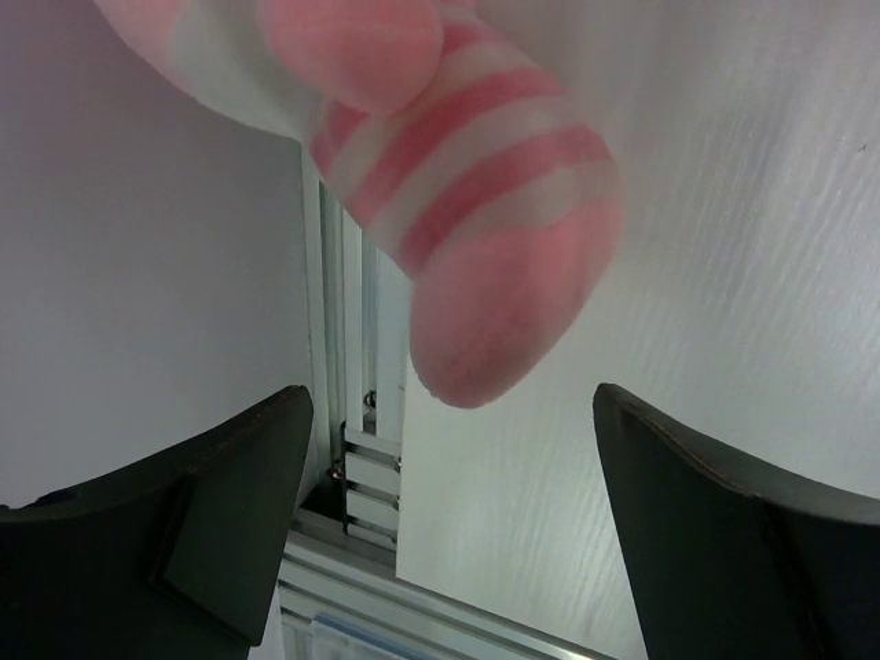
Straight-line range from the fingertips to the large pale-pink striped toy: 6.8 centimetres.
